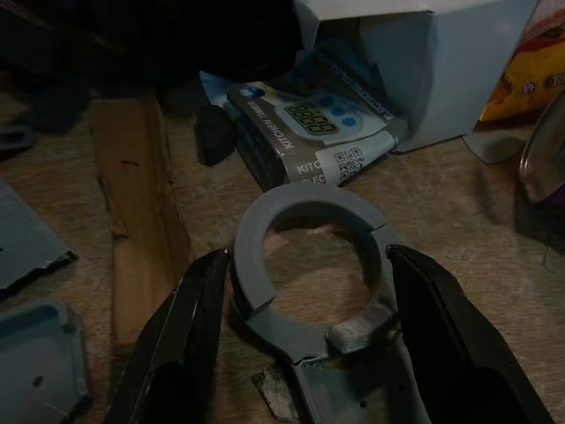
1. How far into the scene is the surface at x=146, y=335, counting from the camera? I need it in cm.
7.3 centimetres
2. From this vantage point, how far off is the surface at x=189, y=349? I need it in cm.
7.1 centimetres
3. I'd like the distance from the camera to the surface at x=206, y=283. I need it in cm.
8.8 centimetres
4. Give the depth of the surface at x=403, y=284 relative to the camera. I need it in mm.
100 millimetres
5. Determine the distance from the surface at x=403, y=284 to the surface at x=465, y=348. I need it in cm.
3.1 centimetres
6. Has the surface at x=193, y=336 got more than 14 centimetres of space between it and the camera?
no
